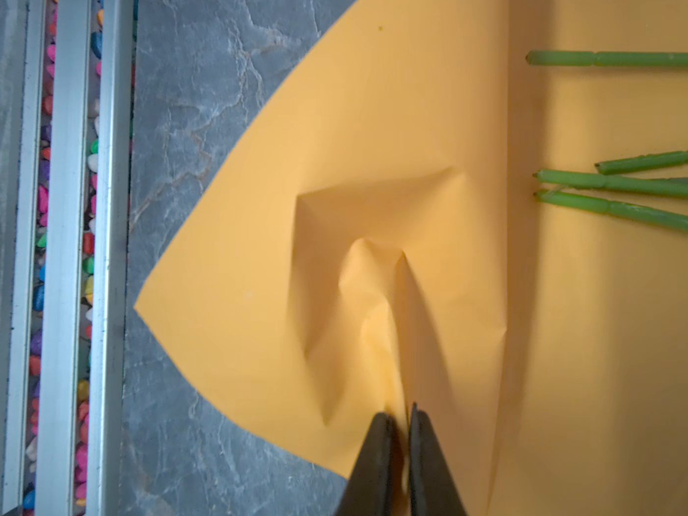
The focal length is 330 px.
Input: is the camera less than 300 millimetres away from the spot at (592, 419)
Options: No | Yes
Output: Yes
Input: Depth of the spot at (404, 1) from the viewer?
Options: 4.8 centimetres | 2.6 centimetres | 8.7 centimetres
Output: 8.7 centimetres
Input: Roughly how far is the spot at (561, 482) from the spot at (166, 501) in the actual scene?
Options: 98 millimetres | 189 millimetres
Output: 189 millimetres
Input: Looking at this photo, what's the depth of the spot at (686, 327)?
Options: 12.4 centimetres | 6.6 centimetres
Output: 12.4 centimetres
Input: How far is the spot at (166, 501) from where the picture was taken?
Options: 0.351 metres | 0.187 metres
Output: 0.187 metres
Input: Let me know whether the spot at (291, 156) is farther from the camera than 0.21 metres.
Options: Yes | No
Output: No
